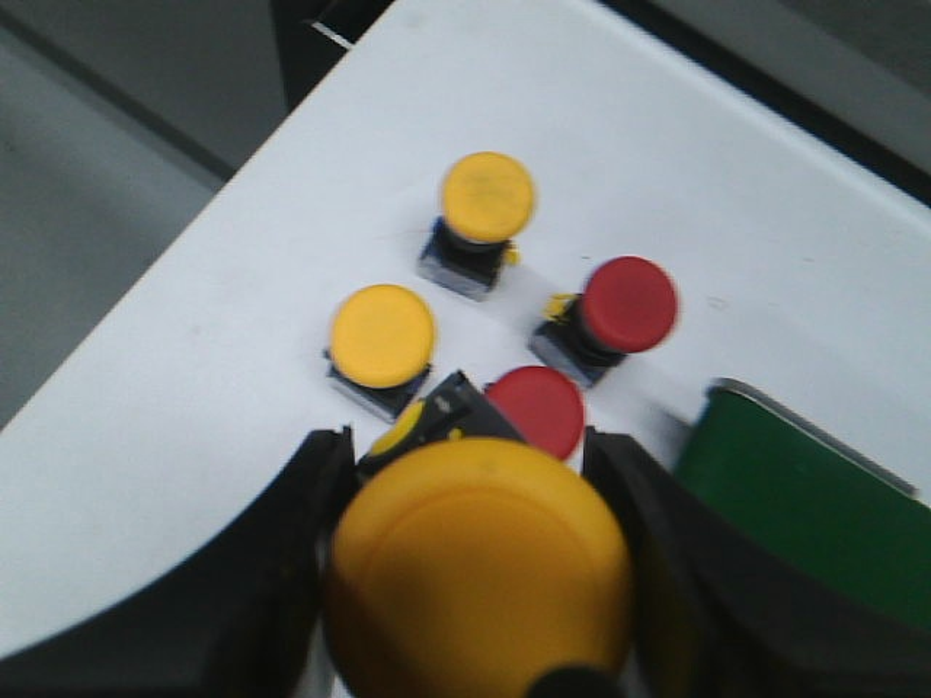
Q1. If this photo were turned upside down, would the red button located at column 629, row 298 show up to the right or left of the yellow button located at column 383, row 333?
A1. left

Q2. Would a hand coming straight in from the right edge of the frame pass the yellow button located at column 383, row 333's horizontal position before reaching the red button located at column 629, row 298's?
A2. no

